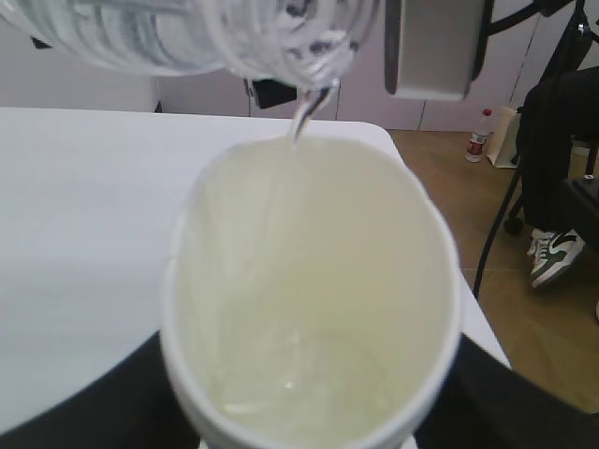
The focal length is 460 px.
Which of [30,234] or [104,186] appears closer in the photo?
[30,234]

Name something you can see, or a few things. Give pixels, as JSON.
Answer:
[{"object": "thin stream", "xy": [301, 111]}]

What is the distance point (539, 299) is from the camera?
1381 millimetres

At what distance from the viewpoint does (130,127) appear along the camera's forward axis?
467mm

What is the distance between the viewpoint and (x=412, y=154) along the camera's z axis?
6.972ft

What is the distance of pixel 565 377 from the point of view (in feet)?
3.778

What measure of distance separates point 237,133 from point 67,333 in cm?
27.4

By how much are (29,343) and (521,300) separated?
1396 millimetres

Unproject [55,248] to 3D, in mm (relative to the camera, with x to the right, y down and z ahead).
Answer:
(-162, 26, 309)

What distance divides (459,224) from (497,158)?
648mm

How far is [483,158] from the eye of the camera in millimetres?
2154

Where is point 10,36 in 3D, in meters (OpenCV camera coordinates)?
(-0.508, -0.304, 0.816)

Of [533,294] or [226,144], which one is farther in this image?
[533,294]

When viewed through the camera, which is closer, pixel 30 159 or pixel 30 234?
pixel 30 234

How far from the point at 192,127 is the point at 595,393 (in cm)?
117.0

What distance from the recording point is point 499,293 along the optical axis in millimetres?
1394

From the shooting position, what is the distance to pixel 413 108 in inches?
89.87

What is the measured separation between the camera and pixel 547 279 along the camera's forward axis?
1388 mm
